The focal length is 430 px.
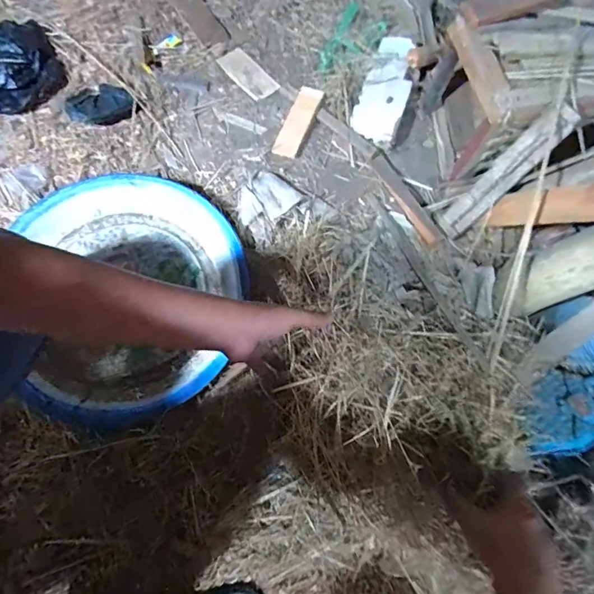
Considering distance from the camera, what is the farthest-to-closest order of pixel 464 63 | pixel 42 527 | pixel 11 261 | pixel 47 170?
1. pixel 47 170
2. pixel 464 63
3. pixel 42 527
4. pixel 11 261

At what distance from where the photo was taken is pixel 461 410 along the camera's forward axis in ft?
1.876

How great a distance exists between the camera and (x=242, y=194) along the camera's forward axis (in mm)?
745

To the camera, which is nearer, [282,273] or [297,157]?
[282,273]

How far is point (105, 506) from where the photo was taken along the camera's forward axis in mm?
594

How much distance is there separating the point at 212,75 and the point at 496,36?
0.500 m

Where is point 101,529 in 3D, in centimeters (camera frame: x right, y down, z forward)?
(-26.9, 32.0, 58.9)

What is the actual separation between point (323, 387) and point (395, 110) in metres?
0.544

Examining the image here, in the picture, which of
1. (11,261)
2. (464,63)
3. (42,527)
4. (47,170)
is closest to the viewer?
(11,261)

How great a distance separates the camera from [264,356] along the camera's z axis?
571 mm

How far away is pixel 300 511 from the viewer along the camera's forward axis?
584mm

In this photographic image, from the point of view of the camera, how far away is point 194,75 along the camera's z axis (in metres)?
0.823

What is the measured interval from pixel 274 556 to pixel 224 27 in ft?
3.153

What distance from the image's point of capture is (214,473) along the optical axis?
0.601 meters

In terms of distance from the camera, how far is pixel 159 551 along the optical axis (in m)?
0.587

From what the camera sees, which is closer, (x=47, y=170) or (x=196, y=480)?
(x=196, y=480)

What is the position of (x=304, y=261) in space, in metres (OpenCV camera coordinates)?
(0.011, -0.056, 0.682)

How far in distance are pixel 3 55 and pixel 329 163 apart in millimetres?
599

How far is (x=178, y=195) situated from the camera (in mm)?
708

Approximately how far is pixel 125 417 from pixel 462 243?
0.620 metres

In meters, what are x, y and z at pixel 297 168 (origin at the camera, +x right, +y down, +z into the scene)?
(0.001, -0.234, 0.779)

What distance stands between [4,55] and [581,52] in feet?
3.096
